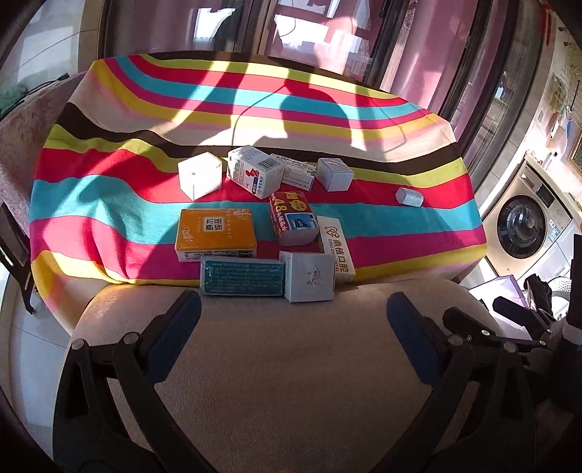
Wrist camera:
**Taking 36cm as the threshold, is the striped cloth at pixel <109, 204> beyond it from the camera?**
No.

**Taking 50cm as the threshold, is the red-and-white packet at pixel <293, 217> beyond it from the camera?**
No.

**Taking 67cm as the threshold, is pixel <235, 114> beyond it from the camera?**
No.

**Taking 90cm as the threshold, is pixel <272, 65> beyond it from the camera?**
No.

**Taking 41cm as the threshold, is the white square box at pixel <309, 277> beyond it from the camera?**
No.

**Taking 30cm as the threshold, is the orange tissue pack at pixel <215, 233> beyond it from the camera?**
No.

